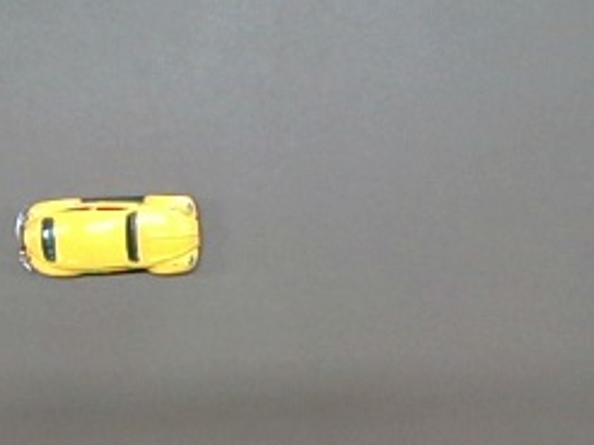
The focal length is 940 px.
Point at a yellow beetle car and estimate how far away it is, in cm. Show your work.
Position in the image: (112, 238)
Edges: (17, 238), (201, 233)
Size in the image = √((201 − 17)² + (238 − 233)²) = 184 px
True size ≈ 11.0 cm
Depth = focal length × true size ÷ size in the image = 940 × 11.0 ÷ 184 = 56.2 cm
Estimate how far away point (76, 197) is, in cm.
57.9
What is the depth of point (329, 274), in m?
0.586
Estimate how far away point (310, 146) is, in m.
0.572
